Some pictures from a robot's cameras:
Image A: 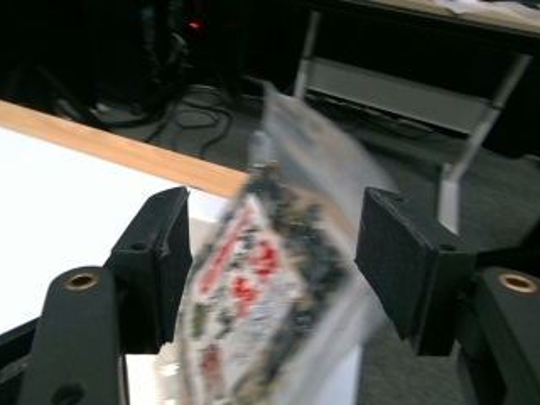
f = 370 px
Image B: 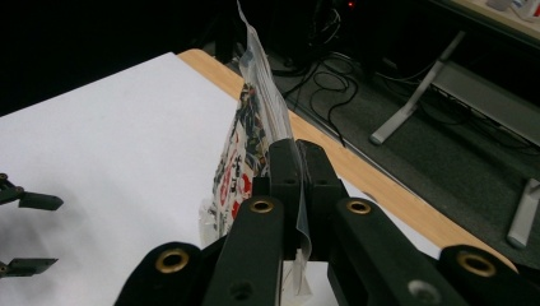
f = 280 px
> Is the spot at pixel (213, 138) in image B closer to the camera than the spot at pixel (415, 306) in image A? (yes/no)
no
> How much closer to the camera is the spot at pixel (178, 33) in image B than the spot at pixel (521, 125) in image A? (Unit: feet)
1.2 feet
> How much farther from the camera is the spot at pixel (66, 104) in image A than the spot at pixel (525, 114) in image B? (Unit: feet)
0.9 feet
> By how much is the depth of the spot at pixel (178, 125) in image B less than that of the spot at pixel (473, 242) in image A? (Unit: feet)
2.9 feet
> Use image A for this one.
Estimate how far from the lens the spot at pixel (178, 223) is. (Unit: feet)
approximately 0.3 feet
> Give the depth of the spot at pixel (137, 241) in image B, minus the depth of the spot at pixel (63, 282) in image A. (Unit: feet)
1.0 feet
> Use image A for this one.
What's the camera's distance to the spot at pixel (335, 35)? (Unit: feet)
approximately 5.2 feet
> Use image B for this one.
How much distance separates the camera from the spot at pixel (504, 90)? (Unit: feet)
approximately 4.2 feet
